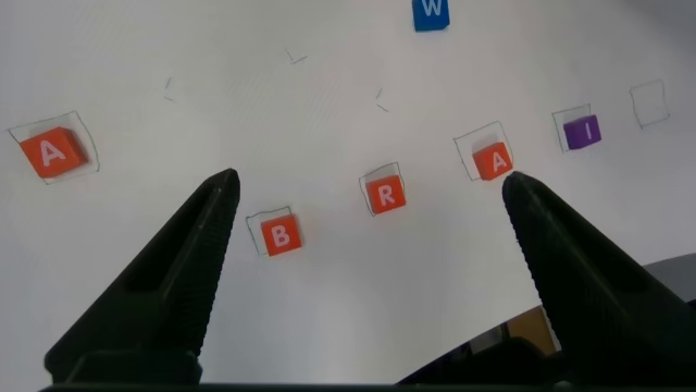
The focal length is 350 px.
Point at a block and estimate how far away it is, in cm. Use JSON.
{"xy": [54, 152], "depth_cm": 26.3}
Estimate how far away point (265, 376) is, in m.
0.322
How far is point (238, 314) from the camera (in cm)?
31.4
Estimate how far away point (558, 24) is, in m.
0.373
